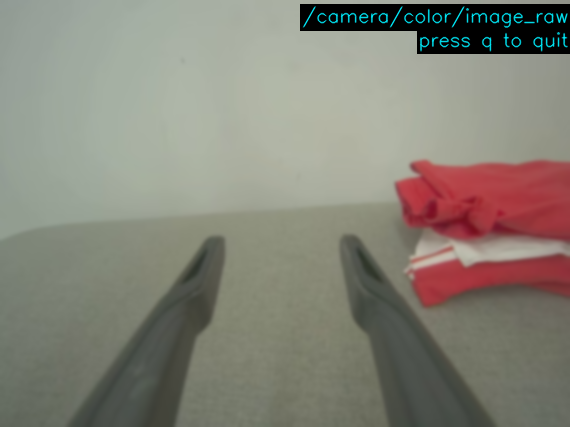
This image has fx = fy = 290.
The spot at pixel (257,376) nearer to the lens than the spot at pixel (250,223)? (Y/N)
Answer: Y
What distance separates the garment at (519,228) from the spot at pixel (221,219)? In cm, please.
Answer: 35.3 cm
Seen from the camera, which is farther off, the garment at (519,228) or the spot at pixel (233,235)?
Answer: the spot at pixel (233,235)
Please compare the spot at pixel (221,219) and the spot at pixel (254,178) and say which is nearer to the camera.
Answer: the spot at pixel (221,219)
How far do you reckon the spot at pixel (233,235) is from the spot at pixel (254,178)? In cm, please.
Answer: 23.7 cm
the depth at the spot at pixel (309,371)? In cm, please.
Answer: 18.6 cm
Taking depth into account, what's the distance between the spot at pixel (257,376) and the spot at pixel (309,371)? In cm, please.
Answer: 3.5 cm
